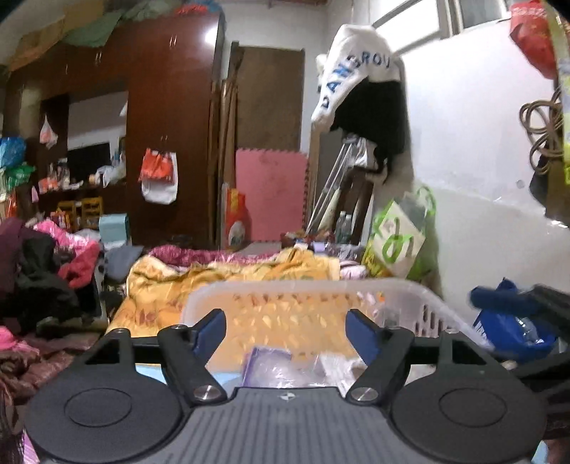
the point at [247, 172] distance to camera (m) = 2.52
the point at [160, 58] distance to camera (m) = 1.63
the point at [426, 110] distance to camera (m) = 0.94
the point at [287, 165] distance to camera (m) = 2.58
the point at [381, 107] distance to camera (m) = 1.06
